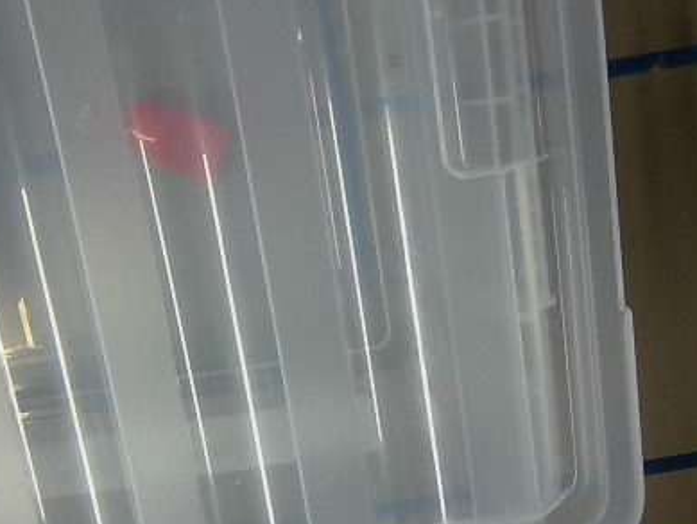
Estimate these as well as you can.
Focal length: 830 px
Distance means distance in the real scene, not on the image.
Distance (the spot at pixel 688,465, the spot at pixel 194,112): 36 cm
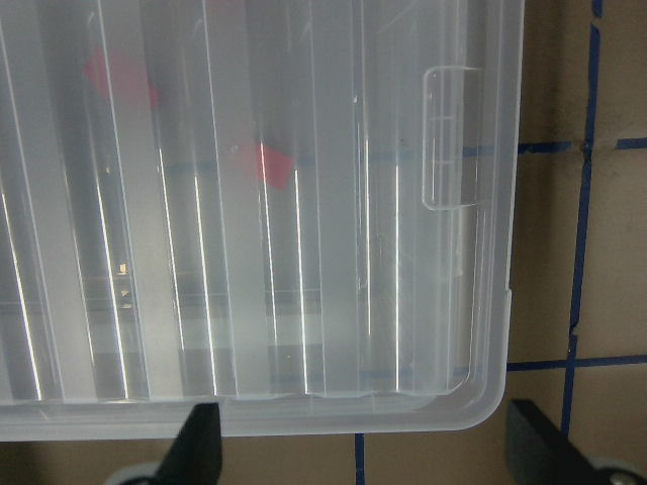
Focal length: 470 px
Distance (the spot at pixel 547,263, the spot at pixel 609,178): 10 cm
